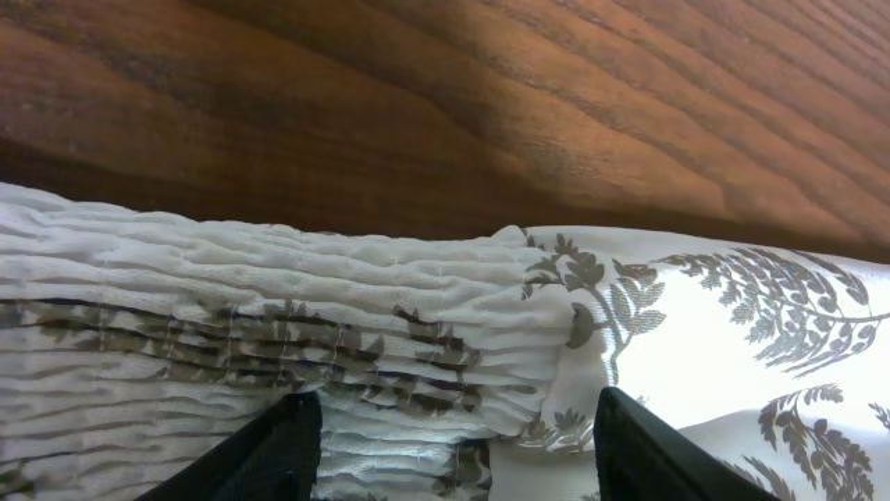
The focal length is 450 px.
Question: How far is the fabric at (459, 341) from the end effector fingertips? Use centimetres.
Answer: Close to 1.6 cm.

